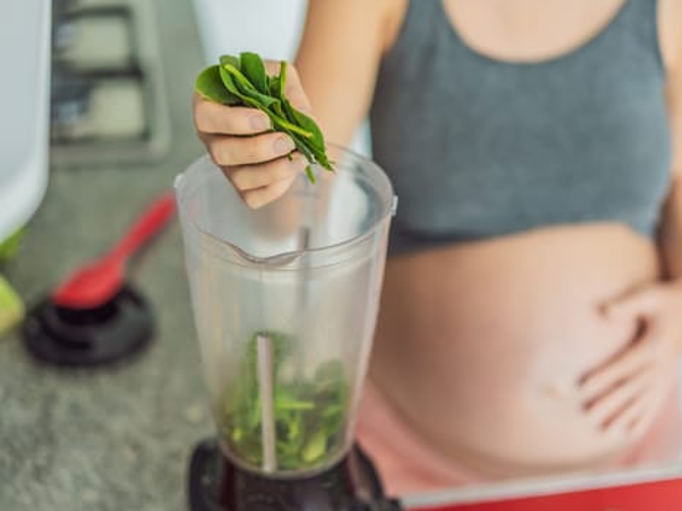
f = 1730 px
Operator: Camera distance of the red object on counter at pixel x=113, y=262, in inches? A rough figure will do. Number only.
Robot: 59
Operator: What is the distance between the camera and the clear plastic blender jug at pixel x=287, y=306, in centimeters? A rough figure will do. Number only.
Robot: 119
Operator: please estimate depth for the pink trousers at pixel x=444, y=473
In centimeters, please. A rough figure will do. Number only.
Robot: 158
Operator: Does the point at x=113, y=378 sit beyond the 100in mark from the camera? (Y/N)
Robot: N
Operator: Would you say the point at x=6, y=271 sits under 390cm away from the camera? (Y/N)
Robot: Y
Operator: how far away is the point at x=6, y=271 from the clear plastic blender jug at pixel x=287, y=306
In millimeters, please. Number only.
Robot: 466
